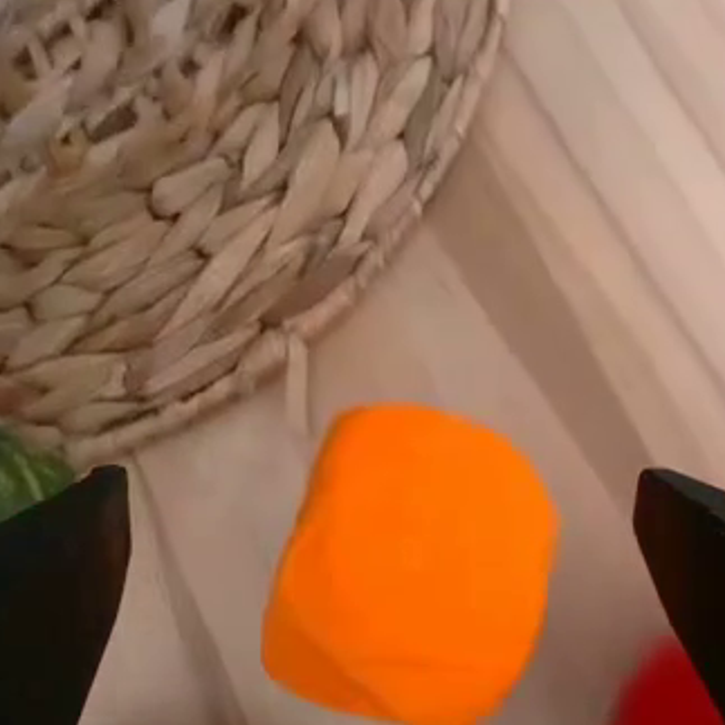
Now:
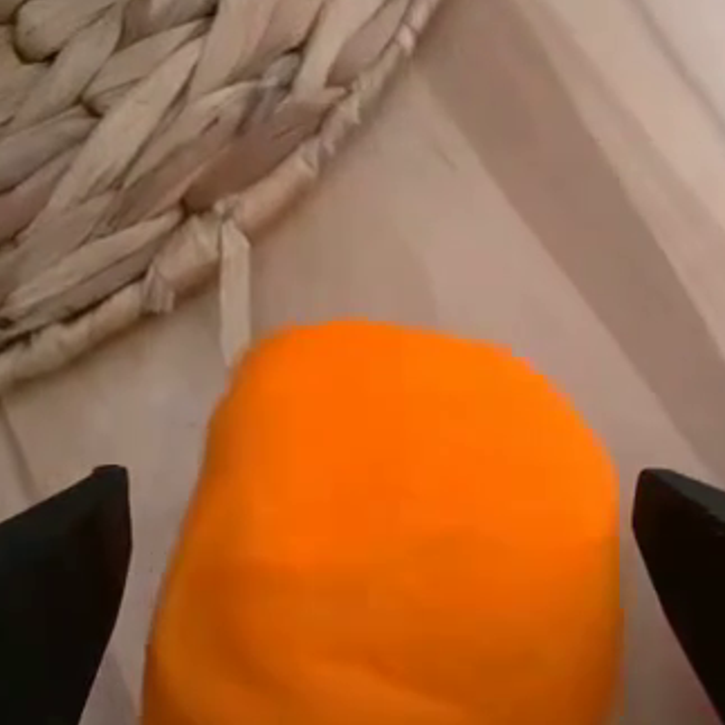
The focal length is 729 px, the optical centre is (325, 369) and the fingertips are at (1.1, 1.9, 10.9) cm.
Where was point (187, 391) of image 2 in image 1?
[262, 448]
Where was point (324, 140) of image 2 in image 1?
[358, 278]
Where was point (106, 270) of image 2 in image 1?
[210, 365]
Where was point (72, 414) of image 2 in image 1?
[184, 461]
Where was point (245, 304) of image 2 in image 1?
[303, 390]
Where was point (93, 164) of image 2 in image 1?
[202, 293]
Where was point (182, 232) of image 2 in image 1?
[261, 340]
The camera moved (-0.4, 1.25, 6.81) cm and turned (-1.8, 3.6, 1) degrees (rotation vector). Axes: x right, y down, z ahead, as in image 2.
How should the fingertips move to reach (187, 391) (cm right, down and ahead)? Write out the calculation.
Match in image 1: (262, 448)
Lens distortion: small
Without the rotation = (262, 448) rotated by (1.8, -3.6, -1) degrees = (217, 427)
Shift in y = 427 - 391 = 36 px
Pixels from centre = 427 - 369 = 58 px
Depth = (focal length × move down - pixels from centre × move ahead) / shift = (729 × 1.25 - 58 × 6.81) / 36 = (911.25 - 394.98) / 36 = 516.27 / 36 = 14.3 cm
Right of the camera = (x - centre x) × depth / focal length = (187 - 325) × 14.3 / 729 = -2.7 cm
Down from the camera = (y - centre y) × depth / focal length = (391 - 369) × 14.3 / 729 = 0.4 cm
From the fingertips = (right, down, depth) - fingertips = (-2.7, 0.4, 14.3) - (1.1, 1.9, 10.9) = (-3.8, -1.5, 3.4) cm
If I closed now, would that point be between the fingertips? no
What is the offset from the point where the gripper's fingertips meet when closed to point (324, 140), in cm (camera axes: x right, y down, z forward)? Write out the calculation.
Match in image 1: (358, 278)
Lens distortion: small
Without the rotation = (358, 278) rotated by (1.8, -3.6, -1) degrees = (310, 255)
Shift in y = 255 - 140 = 115 px
Pixels from centre = 255 - 369 = -114 px
Depth = (focal length × move down - pixels from centre × move ahead) / shift = (729 × 1.25 - (-114) × 6.81) / 115 = (911.25 - (-776.34)) / 115 = 1687.59 / 115 = 14.7 cm
Right of the camera = (x - centre x) × depth / focal length = (324 - 325) × 14.7 / 729 = 0.0 cm
Down from the camera = (y - centre y) × depth / focal length = (140 - 369) × 14.7 / 729 = -4.6 cm
From the fingertips = (right, down, depth) - fingertips = (0.0, -4.6, 14.7) - (1.1, 1.9, 10.9) = (-1.1, -6.5, 3.8) cm
If I closed now, would that point be between the fingertips? no
